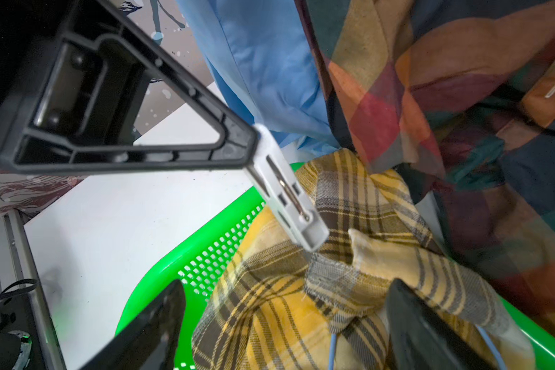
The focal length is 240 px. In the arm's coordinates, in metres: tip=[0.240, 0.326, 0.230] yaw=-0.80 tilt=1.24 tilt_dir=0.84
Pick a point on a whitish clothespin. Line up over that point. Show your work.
Whitish clothespin: at (285, 194)
Spot straight below the gripper: (312, 344)
Offset right in the image ≈ 0.003 m
Offset up in the image ≈ 0.029 m
Image right, in the arm's axes = (cos(yaw), sin(yaw)) = (cos(-0.80), sin(-0.80)) = (0.697, -0.717)
Image up, in the arm's axes = (-sin(yaw), cos(yaw)) = (0.717, 0.697)
Move = offset right * image right + offset up * image up = 0.003 * (0.697, -0.717) + 0.029 * (0.717, 0.697) = (0.023, 0.018) m
Target = tip + move = (0.240, 0.326) + (0.023, 0.018) = (0.263, 0.344) m
Length of the move = sqrt(0.023^2 + 0.018^2) = 0.029 m
Lined up to begin with (within 0.02 m)? 0.029 >= 0.02, so no
